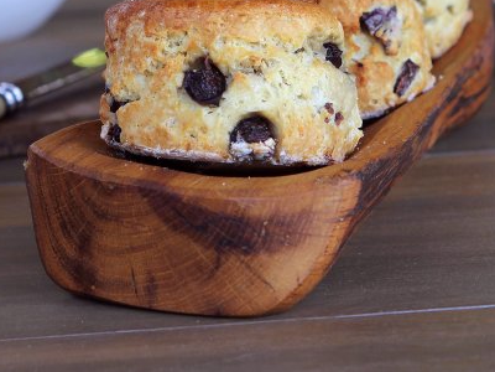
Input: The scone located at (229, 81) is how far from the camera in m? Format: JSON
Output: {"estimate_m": 0.478}
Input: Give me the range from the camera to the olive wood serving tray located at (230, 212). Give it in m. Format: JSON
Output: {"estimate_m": 0.458}
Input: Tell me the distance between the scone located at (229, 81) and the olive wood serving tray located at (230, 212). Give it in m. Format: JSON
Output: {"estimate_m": 0.039}
